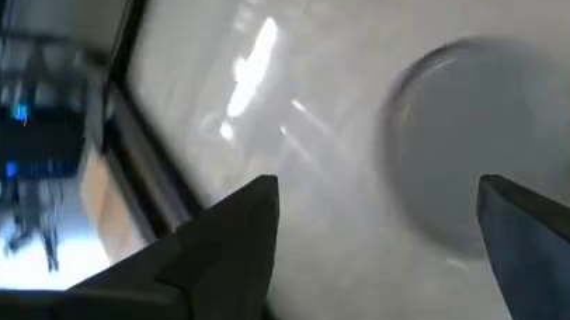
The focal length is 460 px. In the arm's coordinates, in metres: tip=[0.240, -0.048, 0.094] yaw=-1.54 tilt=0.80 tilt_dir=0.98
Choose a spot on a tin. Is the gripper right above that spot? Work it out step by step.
Tin: at (482, 150)
Going straight down, the gripper lands at: (536, 173)
Gap right in the image ≈ -0.025 m
Gap up in the image ≈ 0.011 m
Image right, in the arm's axes = (cos(yaw), sin(yaw)) = (cos(-1.54), sin(-1.54)) = (0.031, -1.000)
Image up, in the arm's axes = (-sin(yaw), cos(yaw)) = (1.000, 0.031)
Move = gap right × image right + gap up × image up = -0.025 × (0.031, -1.000) + 0.011 × (1.000, 0.031) = (0.010, 0.025) m
Target = tip + move = (0.240, -0.048) + (0.010, 0.025) = (0.250, -0.023) m
Distance to move = √(0.010² + 0.025²) = 0.027 m
Lined up (within 0.02 m)? 0.027 ≥ 0.02, so no
